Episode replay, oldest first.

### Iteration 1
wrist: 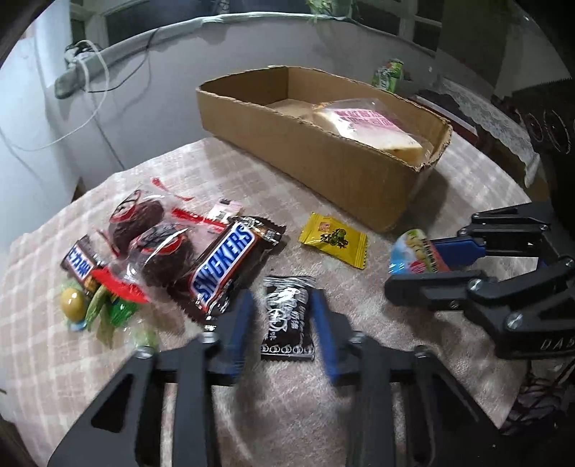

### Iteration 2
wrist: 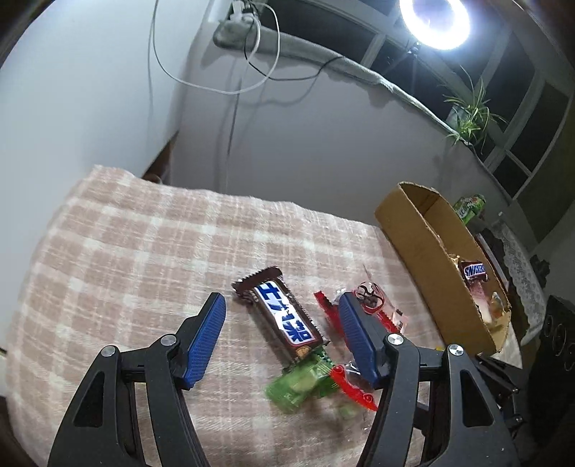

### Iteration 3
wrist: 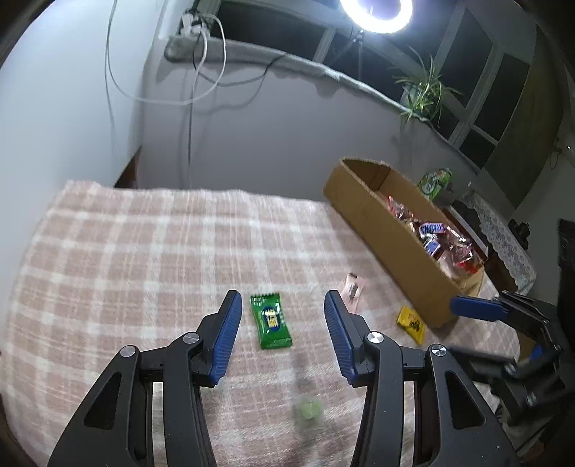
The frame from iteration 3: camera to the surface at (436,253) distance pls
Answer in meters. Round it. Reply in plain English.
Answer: About 0.22 metres from the camera.
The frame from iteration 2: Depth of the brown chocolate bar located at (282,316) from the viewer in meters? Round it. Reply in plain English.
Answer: 0.14 metres.
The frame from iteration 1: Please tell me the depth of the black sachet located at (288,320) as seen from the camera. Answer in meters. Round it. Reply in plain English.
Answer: Maybe 0.11 metres.
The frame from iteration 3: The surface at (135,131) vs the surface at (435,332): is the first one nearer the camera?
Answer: No.
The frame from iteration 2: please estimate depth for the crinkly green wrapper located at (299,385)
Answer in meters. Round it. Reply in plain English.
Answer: The depth is 0.12 metres.
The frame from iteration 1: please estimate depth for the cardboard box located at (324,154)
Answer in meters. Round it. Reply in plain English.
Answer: 0.13 metres from the camera.
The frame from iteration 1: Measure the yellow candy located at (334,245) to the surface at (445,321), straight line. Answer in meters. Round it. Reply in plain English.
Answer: Somewhere around 0.09 metres.
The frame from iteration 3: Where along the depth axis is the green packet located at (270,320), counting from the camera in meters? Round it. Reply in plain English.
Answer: 0.16 metres.
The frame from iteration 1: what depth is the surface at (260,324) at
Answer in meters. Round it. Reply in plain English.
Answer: The depth is 0.11 metres.
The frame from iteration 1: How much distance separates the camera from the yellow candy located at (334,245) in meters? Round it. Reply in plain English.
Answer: I'd estimate 0.14 metres.
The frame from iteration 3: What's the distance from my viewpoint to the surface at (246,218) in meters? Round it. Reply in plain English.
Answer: The camera is 0.23 metres from the surface at (246,218).
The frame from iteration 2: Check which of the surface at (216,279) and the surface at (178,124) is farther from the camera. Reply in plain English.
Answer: That would be the surface at (178,124).
